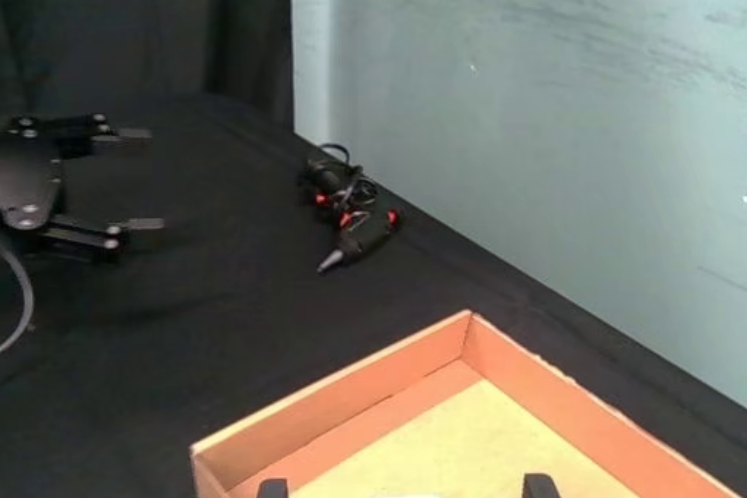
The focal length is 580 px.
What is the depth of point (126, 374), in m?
0.36
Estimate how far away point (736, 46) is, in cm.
55.9
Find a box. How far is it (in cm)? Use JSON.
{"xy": [453, 413], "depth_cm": 35.9}
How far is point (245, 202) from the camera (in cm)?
55.8
